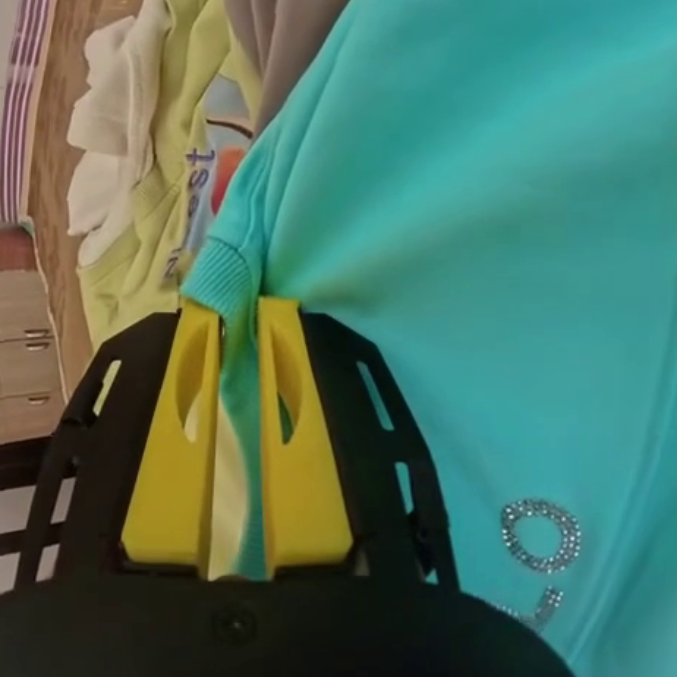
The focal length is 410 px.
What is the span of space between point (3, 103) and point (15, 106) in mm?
64

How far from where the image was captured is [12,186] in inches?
53.09

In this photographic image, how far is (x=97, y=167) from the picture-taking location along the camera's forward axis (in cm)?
35.9

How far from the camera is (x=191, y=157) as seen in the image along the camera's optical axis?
0.26 m

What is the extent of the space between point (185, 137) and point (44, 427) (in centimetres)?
234.1

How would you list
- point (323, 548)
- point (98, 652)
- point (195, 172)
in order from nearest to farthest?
point (98, 652) → point (323, 548) → point (195, 172)

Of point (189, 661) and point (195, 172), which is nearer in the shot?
point (189, 661)

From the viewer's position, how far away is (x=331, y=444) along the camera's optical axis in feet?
0.27

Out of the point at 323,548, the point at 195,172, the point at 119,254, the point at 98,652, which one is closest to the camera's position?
the point at 98,652

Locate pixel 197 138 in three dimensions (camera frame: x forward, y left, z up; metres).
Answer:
(0.248, 0.093, 0.138)

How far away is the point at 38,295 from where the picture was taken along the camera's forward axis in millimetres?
1410

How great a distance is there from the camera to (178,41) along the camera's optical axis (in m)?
0.22

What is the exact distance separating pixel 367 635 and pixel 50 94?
1.58 meters

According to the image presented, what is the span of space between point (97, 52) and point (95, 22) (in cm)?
46.7

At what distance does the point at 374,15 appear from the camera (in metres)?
0.09

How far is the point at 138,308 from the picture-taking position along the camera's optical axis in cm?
29.9

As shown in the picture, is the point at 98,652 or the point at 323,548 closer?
the point at 98,652

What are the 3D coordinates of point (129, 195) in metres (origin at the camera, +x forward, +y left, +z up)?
(0.263, 0.151, 0.106)

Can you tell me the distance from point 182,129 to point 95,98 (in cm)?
6.4

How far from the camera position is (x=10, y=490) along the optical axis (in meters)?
2.31

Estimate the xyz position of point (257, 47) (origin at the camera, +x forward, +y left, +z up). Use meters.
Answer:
(0.159, 0.032, 0.135)

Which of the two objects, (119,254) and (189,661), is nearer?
(189,661)

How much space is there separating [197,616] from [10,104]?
6.360 feet
